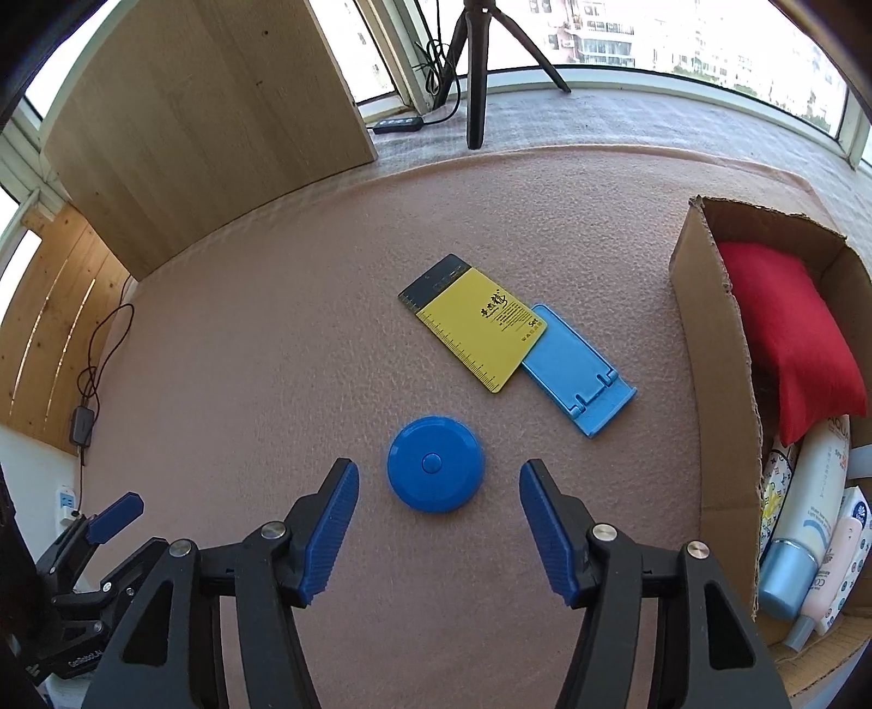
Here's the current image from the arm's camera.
Measure the width of the yellow ruler card from the image. Round it. 2 in
need distance the round blue disc @ x=434, y=458 to the yellow ruler card @ x=479, y=321
Round it. 3 in
Teleop here, how wide is the round blue disc so I can set the jaws? Round it. 2 in
Quick one: depth of the yellow ruler card? Round it. 8 in
